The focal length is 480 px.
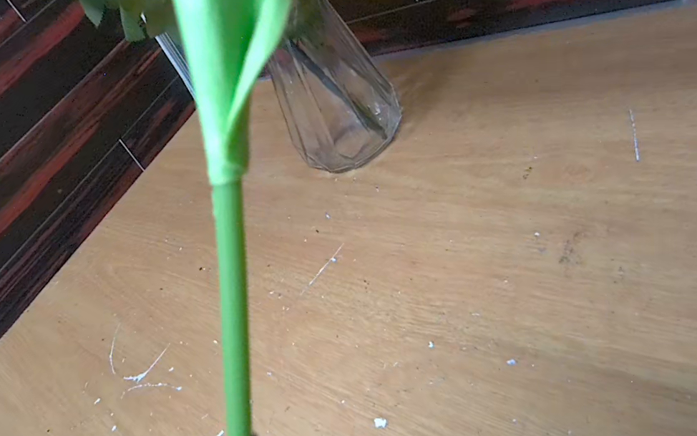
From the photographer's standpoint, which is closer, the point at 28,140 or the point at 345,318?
the point at 345,318

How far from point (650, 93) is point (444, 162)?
0.143 meters

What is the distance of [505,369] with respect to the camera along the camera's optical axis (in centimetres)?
31.0

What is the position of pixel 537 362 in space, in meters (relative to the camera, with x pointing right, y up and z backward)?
(0.098, -0.074, -0.306)

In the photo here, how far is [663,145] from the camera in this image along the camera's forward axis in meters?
0.375

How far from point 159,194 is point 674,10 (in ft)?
1.852

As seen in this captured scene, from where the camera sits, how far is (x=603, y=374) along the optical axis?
29.1cm

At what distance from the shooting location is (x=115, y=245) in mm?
596

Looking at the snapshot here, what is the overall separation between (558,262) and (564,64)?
0.204 metres

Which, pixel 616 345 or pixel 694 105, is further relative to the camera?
pixel 694 105

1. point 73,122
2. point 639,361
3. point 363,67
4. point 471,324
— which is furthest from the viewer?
point 73,122

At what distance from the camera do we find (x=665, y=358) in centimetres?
28.7

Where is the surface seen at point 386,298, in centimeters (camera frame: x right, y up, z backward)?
(2.3, -5.5, -37.3)

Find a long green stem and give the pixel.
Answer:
(231,296)

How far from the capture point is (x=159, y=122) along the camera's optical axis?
0.809 meters

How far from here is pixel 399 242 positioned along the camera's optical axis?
1.330 ft

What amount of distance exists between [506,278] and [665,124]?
150 millimetres

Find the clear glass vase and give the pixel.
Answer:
[339,102]

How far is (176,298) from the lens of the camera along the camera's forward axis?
46.8 centimetres
